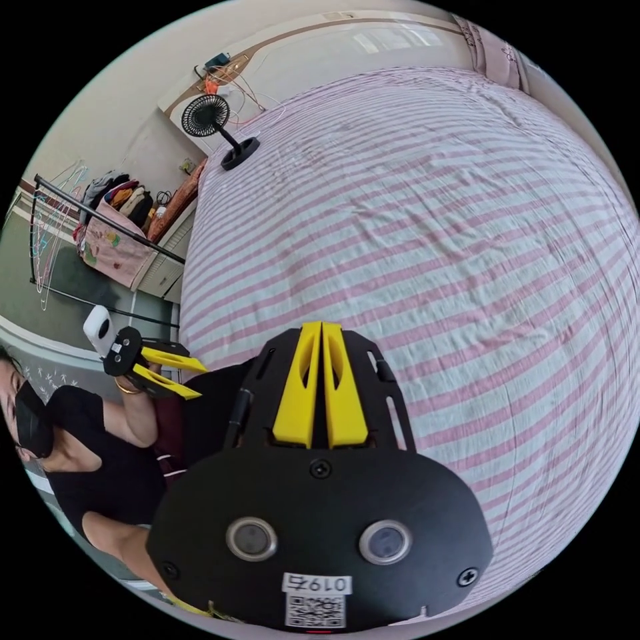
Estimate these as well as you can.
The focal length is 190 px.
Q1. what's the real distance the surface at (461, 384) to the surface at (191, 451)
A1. about 611 mm

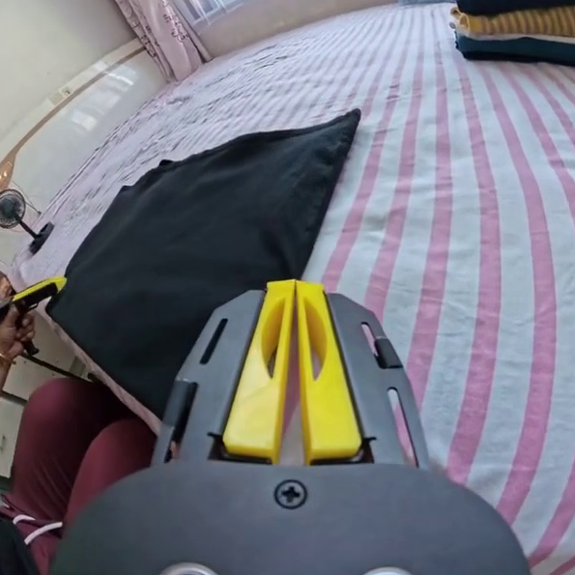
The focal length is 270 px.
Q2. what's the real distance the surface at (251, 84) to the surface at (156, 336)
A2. about 1168 mm

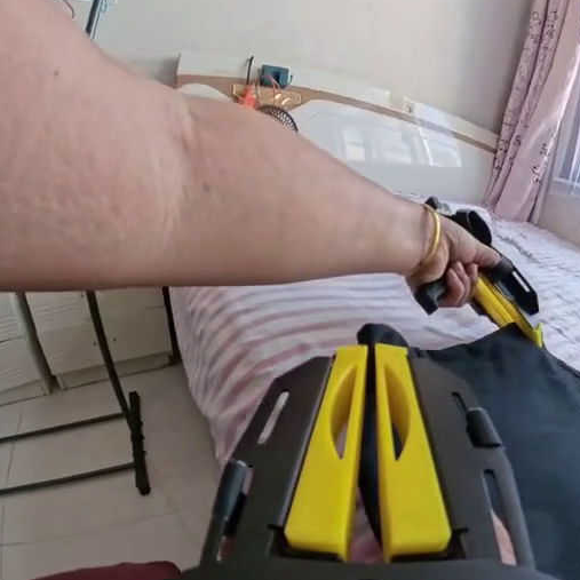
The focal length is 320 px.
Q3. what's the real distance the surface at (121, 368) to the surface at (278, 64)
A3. about 2058 mm

